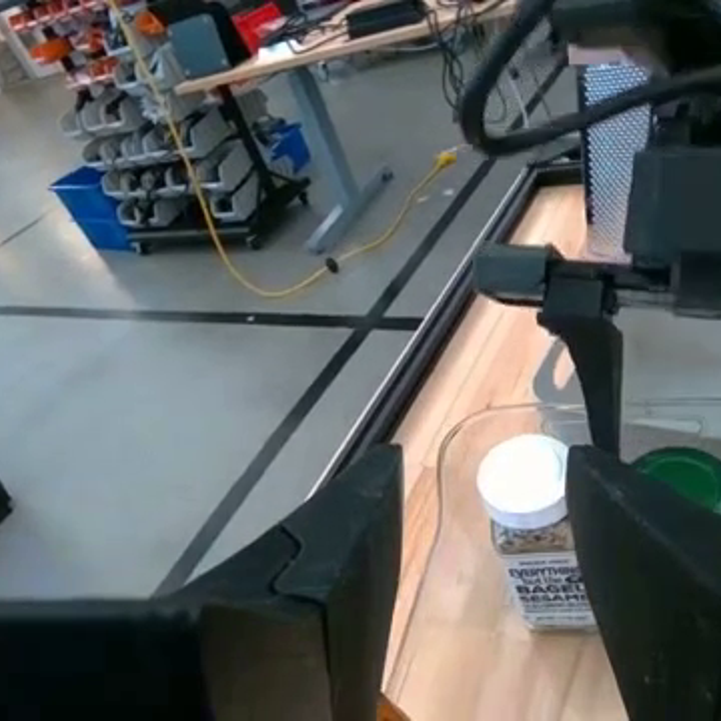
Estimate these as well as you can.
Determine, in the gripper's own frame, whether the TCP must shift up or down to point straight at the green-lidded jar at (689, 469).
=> down
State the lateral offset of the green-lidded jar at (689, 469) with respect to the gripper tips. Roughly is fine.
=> right by 0.10 metres
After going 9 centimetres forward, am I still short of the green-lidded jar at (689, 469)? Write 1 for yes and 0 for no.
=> 1
